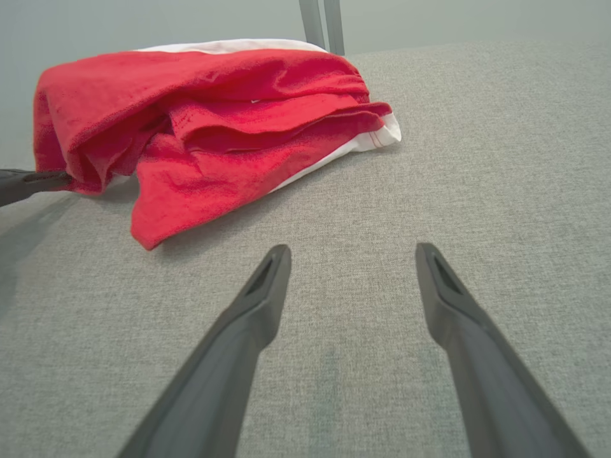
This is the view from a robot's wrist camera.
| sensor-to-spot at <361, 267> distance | 179 mm |
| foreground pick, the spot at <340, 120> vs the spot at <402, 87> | the spot at <340, 120> |
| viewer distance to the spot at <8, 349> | 198 mm |
